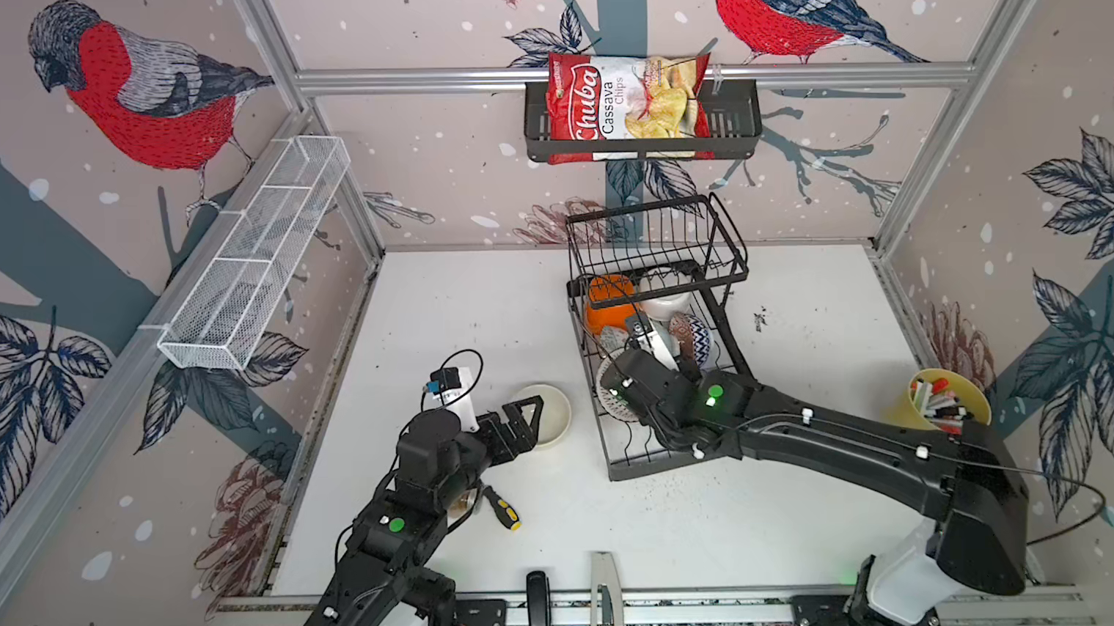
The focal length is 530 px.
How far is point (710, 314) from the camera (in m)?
1.079
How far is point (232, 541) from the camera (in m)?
0.803
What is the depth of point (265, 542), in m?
0.874
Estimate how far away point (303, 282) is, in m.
1.010
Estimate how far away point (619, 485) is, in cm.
87.6
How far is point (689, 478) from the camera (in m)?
0.888
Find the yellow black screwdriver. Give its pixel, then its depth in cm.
(504, 512), 83.5 cm
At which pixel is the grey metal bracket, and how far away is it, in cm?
(603, 568), 77.8 cm
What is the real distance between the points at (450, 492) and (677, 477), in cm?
40.7
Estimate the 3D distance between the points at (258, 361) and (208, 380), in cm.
11.0
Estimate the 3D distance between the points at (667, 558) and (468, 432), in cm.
37.0
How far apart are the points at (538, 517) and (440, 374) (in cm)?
31.3
